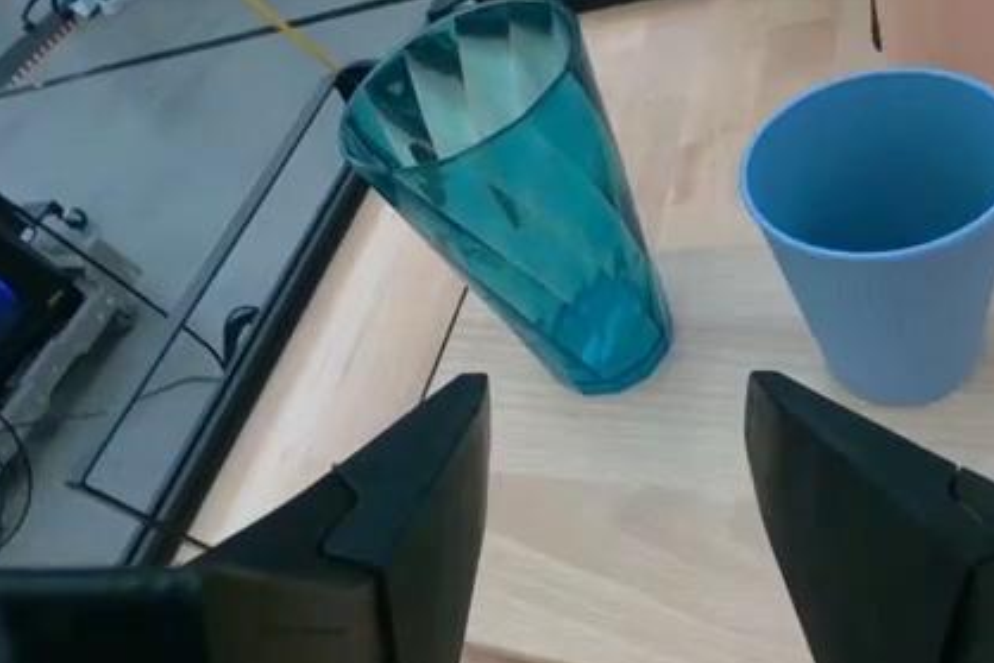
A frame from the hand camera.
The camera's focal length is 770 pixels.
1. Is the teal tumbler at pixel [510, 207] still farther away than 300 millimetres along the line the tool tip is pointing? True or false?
false
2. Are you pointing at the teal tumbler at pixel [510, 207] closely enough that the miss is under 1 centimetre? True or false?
false
